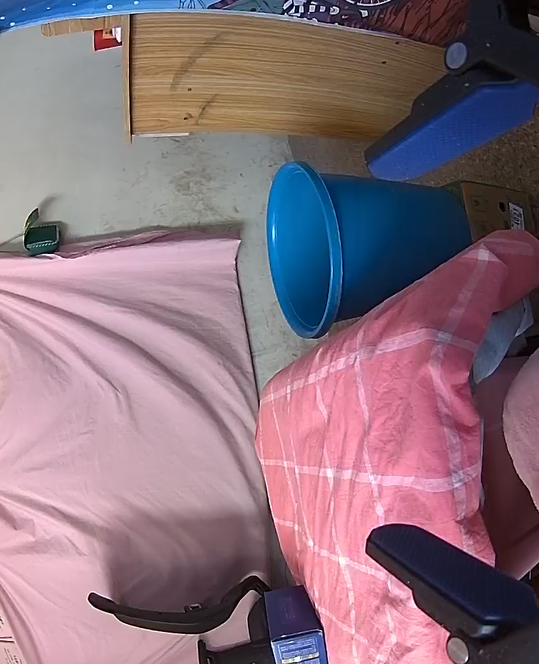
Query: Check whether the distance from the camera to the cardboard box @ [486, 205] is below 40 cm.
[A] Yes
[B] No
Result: [B]
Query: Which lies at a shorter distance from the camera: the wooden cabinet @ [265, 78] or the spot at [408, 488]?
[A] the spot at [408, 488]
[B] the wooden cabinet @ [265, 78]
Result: [A]
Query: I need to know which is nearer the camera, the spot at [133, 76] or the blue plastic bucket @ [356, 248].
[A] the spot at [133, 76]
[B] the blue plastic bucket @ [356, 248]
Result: [B]
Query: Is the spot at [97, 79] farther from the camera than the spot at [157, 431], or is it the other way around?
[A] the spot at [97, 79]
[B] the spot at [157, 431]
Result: [A]
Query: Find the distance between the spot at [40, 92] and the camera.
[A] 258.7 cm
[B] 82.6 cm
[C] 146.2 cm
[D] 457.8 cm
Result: [C]
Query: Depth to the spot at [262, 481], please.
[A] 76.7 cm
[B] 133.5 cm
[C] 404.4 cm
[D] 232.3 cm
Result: [B]
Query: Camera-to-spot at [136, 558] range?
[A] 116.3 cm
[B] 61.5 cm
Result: [A]
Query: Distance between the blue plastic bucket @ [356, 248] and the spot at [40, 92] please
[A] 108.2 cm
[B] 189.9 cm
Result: [B]
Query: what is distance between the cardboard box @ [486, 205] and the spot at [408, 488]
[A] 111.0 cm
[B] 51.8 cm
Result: [B]
